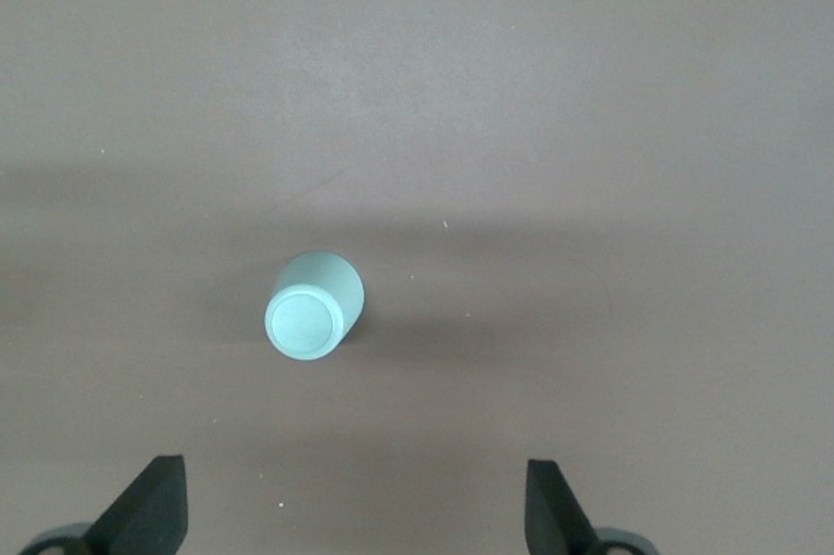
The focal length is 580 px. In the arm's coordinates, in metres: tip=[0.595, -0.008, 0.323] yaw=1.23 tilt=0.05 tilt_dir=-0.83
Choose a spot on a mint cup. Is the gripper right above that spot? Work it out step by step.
Mint cup: pixel (314, 309)
Spot straight below the gripper: (393, 271)
Gap right in the picture ≈ -0.053 m
Gap up in the picture ≈ -0.011 m
Picture right, in the arm's axes = (cos(yaw), sin(yaw)) = (cos(1.23), sin(1.23)) = (0.334, 0.942)
Picture up, in the arm's axes = (-sin(yaw), cos(yaw)) = (-0.942, 0.334)
Move = gap right × picture right + gap up × picture up = -0.053 × (0.334, 0.942) + (-0.011) × (-0.942, 0.334) = (-0.007, -0.054) m
Target = tip + move = (0.595, -0.008) + (-0.007, -0.054) = (0.588, -0.062) m
Distance to move = √((-0.007)² + (-0.054)²) = 0.054 m
Lined up (within 0.02 m)? 0.054 ≥ 0.02, so no
